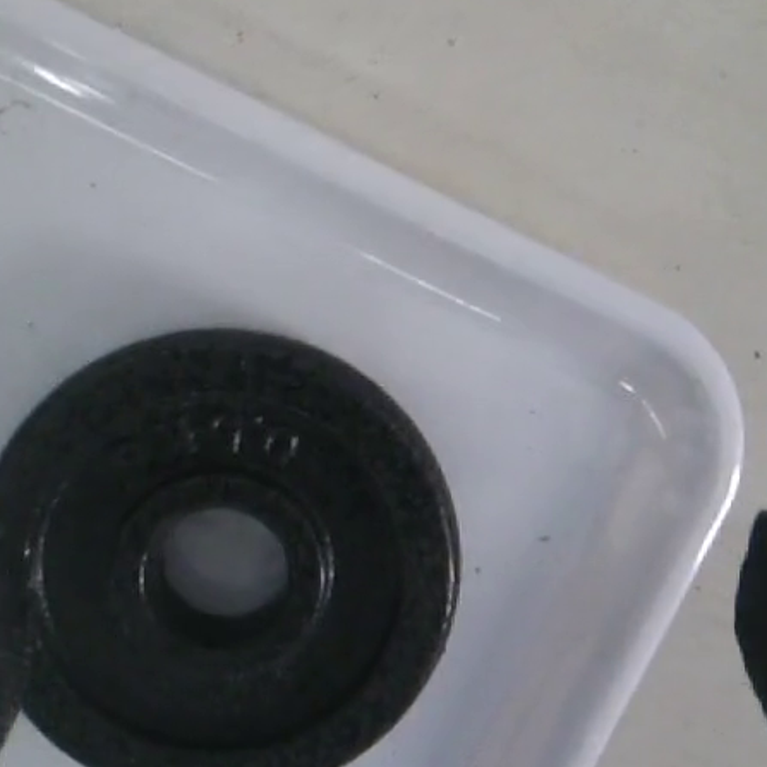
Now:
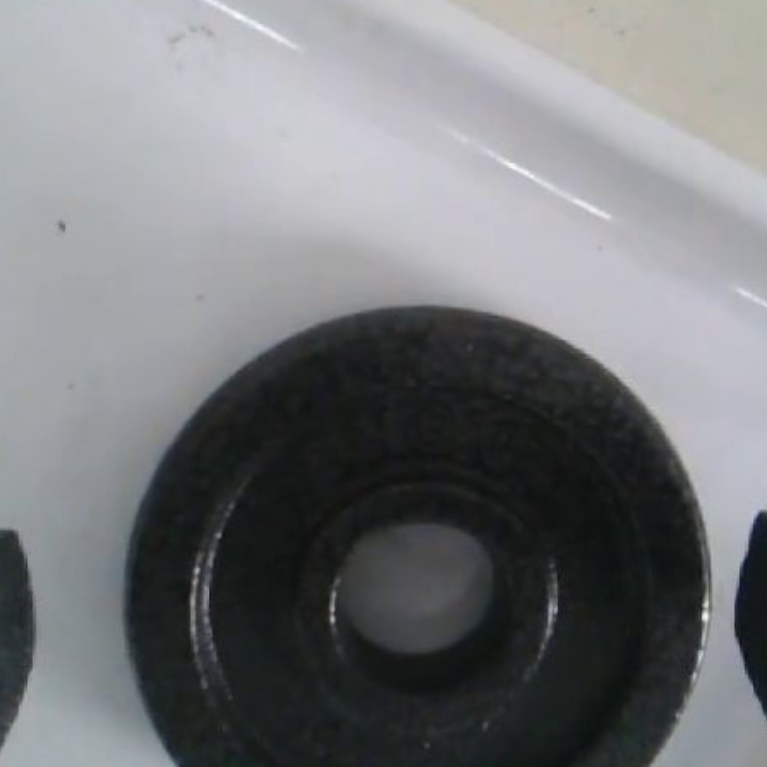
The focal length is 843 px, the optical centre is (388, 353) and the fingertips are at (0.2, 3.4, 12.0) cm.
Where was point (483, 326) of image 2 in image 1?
[254, 346]
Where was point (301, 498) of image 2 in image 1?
[114, 490]
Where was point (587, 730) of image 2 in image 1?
[355, 671]
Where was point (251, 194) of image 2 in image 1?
[73, 239]
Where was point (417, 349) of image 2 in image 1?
[199, 366]
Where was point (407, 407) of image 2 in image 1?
[197, 413]
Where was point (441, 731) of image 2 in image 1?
[239, 677]
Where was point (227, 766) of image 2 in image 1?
[62, 709]
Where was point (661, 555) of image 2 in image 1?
[407, 528]
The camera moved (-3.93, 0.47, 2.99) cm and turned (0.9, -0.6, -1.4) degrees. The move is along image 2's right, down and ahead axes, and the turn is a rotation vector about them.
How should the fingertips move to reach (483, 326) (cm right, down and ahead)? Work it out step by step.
Match in image 1: (254, 346)
Lens distortion: small
With the camera's turn undone = (254, 346) rotated by (-0.9, 0.6, 1.4) degrees = (263, 356)
Shift in x = 263 - 483 = -220 px
Pixels from centre = 263 - 388 = -125 px
Depth = (focal length * move right - pixels from centre * move ahead) / shift = (843 * (-3.93) - (-125) * 2.99) / (-220) = (-3312.99 - (-373.75)) / (-220) = -2939.24 / (-220) = 13.4 cm
Right of the camera = (x - centre x) * depth / focal length = (483 - 388) * 13.4 / 843 = 1.5 cm
Down from the camera = (y - centre y) * depth / focal length = (326 - 353) * 13.4 / 843 = -0.4 cm
From the fingertips = (right, down, depth) - fingertips = (1.5, -0.4, 13.4) - (0.2, 3.4, 12.0) = (1.3, -3.8, 1.4) cm
If I closed now, would that point be between the fingertips? no
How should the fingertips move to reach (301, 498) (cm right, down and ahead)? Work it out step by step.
Match in image 1: (114, 490)
Lens distortion: small
With the camera's turn undone = (114, 490) rotated by (-0.9, 0.6, 1.4) degrees = (120, 497)
Shift in x = 120 - 301 = -181 px
Pixels from centre = 120 - 388 = -268 px
Depth = (focal length * move right - pixels from centre * move ahead) / shift = (843 * (-3.93) - (-268) * 2.99) / (-181) = (-3312.99 - (-801.32)) / (-181) = -2511.67 / (-181) = 13.9 cm
Right of the camera = (x - centre x) * depth / focal length = (301 - 388) * 13.9 / 843 = -1.4 cm
Down from the camera = (y - centre y) * depth / focal length = (498 - 353) * 13.9 / 843 = 2.4 cm
From the fingertips = (right, down, depth) - fingertips = (-1.4, 2.4, 13.9) - (0.2, 3.4, 12.0) = (-1.6, -1.0, 1.9) cm
If I closed now, would that point be between the fingertips? no
